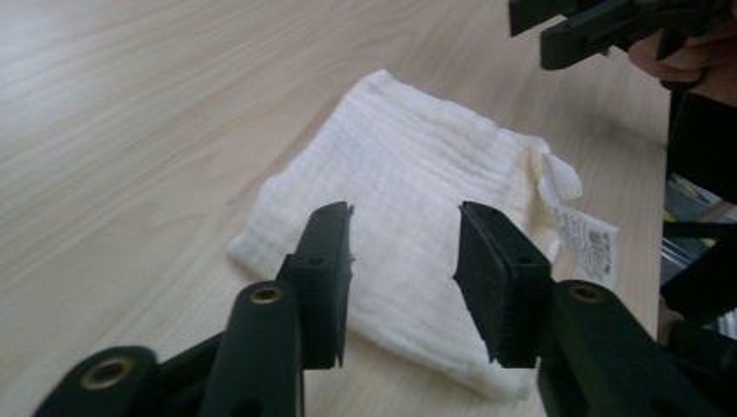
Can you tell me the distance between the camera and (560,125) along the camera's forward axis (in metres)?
0.301

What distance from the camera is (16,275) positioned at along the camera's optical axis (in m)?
0.146

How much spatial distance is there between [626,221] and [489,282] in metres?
0.234

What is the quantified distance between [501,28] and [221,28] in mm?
256

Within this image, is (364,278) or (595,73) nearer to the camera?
(364,278)

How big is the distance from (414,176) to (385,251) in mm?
55

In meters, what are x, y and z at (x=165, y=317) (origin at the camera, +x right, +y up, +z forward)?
(-0.082, -0.044, 0.153)

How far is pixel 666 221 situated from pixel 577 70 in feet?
4.186

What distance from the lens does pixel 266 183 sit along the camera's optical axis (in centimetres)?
18.9

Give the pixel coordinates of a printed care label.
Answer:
(584,235)

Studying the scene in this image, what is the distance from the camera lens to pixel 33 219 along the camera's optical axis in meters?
0.158

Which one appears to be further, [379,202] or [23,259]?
[379,202]

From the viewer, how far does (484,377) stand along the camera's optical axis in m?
0.171

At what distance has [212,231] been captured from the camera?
6.96 inches

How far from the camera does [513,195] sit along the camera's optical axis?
22.9cm

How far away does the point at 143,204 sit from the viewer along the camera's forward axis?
17.5cm

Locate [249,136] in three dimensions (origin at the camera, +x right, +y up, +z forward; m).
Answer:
(-0.067, 0.041, 0.212)

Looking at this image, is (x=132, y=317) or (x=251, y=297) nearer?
(x=251, y=297)
